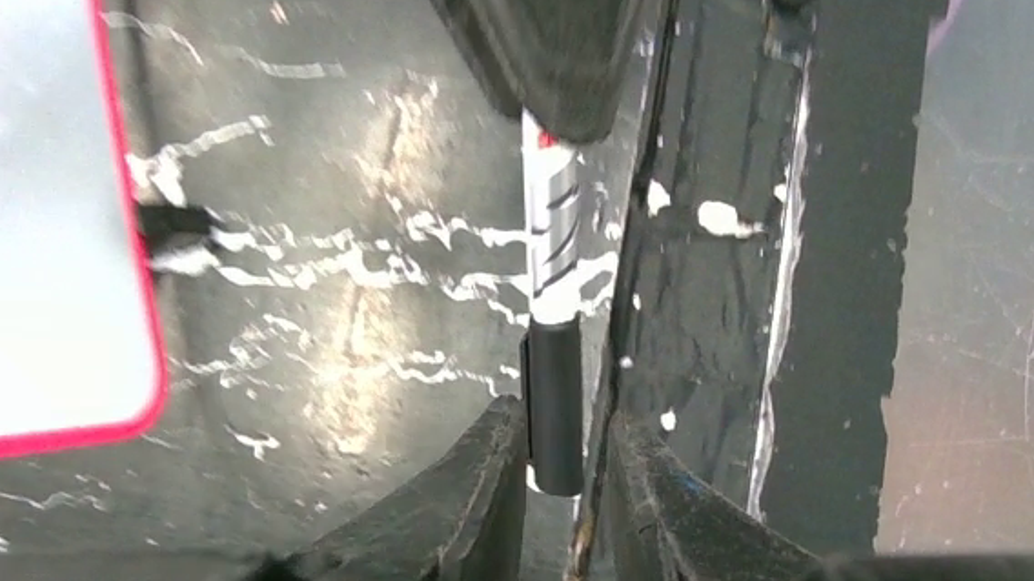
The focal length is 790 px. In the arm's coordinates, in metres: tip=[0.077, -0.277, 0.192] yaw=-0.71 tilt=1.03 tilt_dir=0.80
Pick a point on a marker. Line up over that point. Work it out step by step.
Marker: at (548, 348)
Going straight down, the gripper lands at: (558, 414)
Error right in the picture: about -0.002 m
Error up in the picture: about 0.013 m
Picture right, in the arm's axes = (cos(yaw), sin(yaw)) = (cos(-0.71), sin(-0.71)) = (0.758, -0.652)
Picture up, in the arm's axes = (-sin(yaw), cos(yaw)) = (0.652, 0.758)
Move = error right * picture right + error up * picture up = -0.002 * (0.758, -0.652) + 0.013 * (0.652, 0.758) = (0.007, 0.011) m
New position = tip + move = (0.077, -0.277) + (0.007, 0.011) = (0.084, -0.266) m
Distance to move = sqrt(0.007^2 + 0.011^2) = 0.013 m
Lined up already (within 0.02 m)? 0.013 < 0.02, so yes
